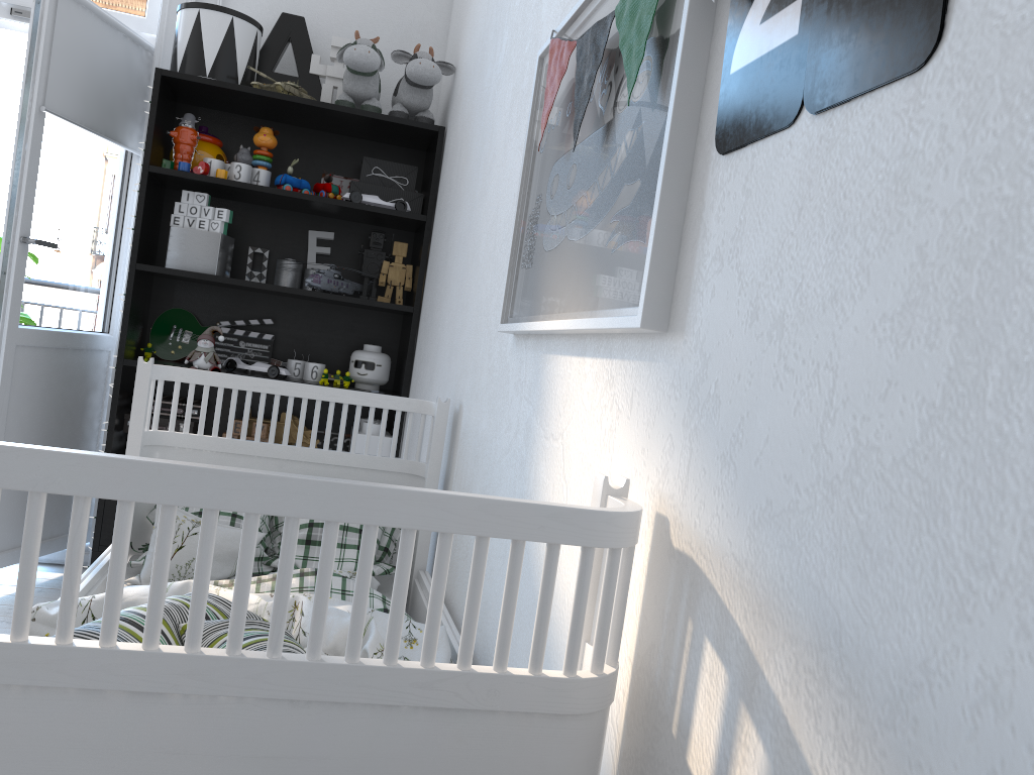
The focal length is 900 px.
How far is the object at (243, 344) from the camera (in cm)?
312.0
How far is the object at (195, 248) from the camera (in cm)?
292.5
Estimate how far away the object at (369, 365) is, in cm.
311.8
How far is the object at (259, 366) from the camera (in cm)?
299.2
